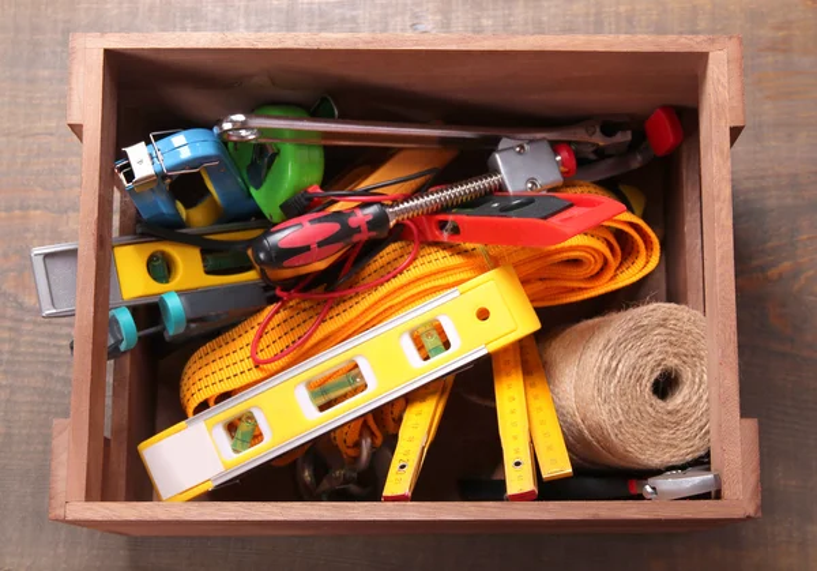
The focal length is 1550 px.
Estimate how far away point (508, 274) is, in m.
0.877
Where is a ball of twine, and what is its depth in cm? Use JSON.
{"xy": [632, 387], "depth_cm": 86.1}
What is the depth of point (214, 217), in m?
0.949
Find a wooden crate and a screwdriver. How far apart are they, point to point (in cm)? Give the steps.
Wooden crate: pixel (377, 89), depth ≈ 90.3 cm
Screwdriver: pixel (366, 221), depth ≈ 87.9 cm
Gap across the image ≈ 7.8 cm
Depth gap = 90.3 − 87.9 = 2.4 cm
Straight-line distance = √(gap across the image² + depth gap²) = √(7.8² + 2.4²) = 8.2 cm
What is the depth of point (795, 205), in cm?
98.4
